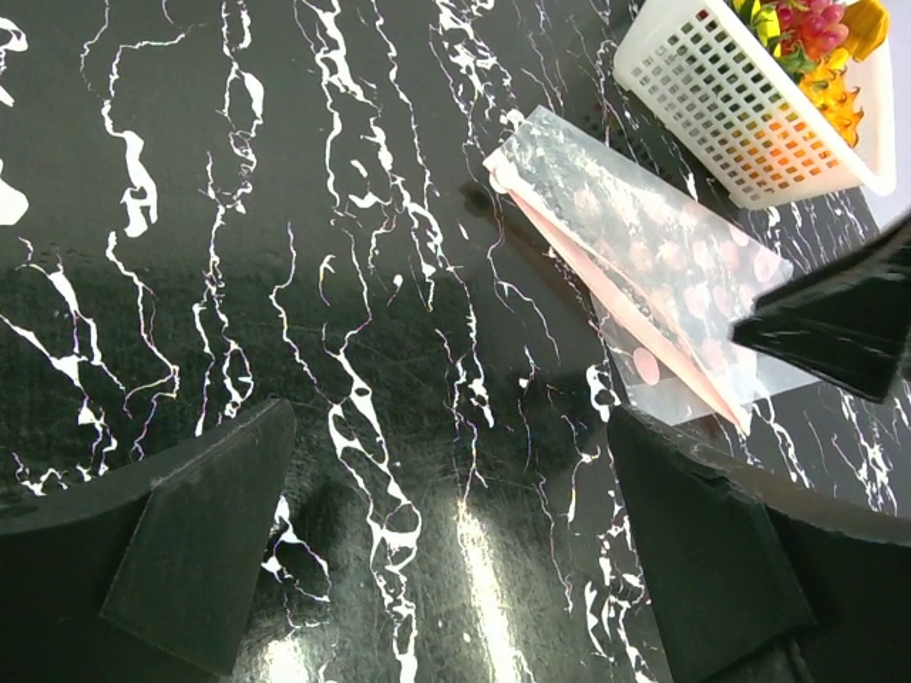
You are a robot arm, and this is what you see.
Query: Tell the distance of the fingers tips to the basket near (691, 60). (in inches) Leave out the unit.
Result: 16.1
